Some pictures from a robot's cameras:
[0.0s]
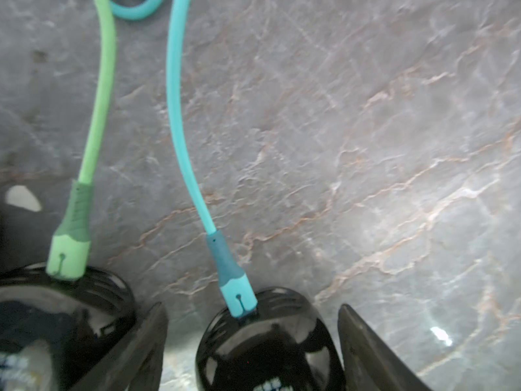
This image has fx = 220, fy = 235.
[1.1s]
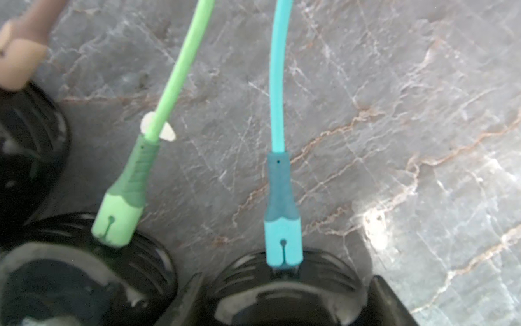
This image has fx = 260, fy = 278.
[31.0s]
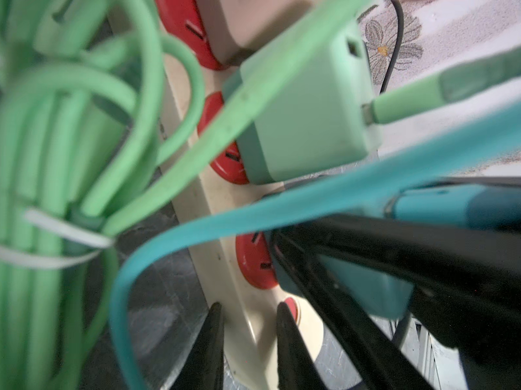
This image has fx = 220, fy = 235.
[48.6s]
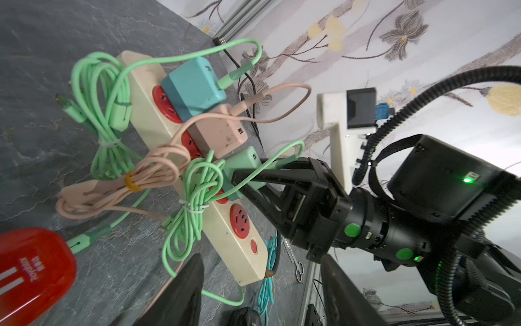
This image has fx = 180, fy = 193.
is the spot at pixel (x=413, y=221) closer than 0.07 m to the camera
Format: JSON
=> {"estimate": false}
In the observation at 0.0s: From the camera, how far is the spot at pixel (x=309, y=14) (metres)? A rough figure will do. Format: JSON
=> {"estimate_m": 0.09}
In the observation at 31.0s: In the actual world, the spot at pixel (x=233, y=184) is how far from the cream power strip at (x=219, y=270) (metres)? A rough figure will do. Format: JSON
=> {"estimate_m": 0.03}
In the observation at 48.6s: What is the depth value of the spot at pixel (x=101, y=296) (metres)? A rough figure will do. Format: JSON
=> {"estimate_m": 0.15}
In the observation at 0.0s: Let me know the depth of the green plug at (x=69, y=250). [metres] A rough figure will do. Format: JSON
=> {"estimate_m": 0.07}
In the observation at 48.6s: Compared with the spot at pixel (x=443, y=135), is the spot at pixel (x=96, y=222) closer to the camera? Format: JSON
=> {"estimate": true}
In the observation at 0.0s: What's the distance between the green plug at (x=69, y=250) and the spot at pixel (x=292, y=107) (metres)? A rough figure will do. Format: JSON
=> {"estimate_m": 0.09}
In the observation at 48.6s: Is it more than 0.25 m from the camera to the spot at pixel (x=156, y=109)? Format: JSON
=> {"estimate": false}
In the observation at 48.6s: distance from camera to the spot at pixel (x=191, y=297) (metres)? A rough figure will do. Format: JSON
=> {"estimate_m": 0.08}
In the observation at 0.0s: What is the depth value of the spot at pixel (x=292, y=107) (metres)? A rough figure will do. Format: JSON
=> {"estimate_m": 0.09}
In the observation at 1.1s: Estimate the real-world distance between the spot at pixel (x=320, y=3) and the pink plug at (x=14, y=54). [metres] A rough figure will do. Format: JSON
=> {"estimate_m": 0.09}
